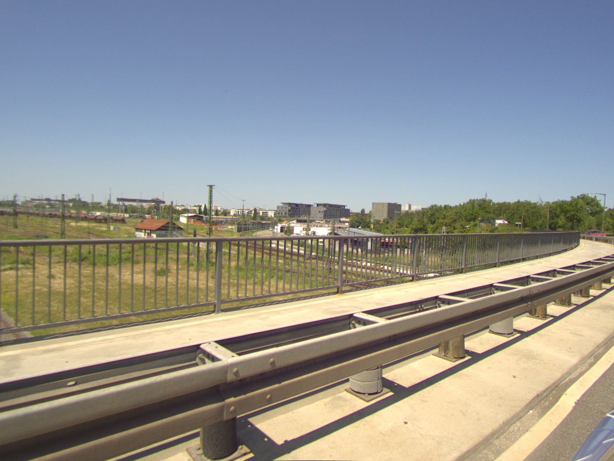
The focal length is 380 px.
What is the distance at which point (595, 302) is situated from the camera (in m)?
6.78

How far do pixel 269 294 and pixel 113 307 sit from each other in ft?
55.5

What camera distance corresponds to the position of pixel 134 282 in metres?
50.6

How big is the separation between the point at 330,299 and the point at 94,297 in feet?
85.9

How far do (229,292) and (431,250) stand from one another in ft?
132

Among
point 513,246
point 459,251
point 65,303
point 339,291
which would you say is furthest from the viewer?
point 339,291

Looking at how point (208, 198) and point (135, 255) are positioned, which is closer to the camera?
point (208, 198)

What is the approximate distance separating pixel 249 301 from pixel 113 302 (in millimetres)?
13998

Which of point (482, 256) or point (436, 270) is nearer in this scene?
point (436, 270)

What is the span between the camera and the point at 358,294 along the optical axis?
1838 inches

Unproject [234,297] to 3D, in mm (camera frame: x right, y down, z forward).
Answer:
(-8302, 7394, 44114)

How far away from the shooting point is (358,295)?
46.4m

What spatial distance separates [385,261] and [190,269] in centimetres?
6026

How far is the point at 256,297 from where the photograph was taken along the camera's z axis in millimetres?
44186

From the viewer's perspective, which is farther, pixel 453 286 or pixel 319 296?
pixel 319 296

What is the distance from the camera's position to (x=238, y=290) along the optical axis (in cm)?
4852

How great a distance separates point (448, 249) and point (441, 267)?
1.66 feet

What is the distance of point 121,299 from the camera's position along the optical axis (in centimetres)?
4160

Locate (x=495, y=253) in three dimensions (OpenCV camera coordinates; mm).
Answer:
(5621, 651, 11256)

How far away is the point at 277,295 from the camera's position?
46152 millimetres

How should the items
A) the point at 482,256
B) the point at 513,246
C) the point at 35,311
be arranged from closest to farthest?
1. the point at 482,256
2. the point at 513,246
3. the point at 35,311

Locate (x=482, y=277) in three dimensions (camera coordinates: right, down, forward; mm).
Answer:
(4190, 1085, 9011)

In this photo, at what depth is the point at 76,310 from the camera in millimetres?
35639
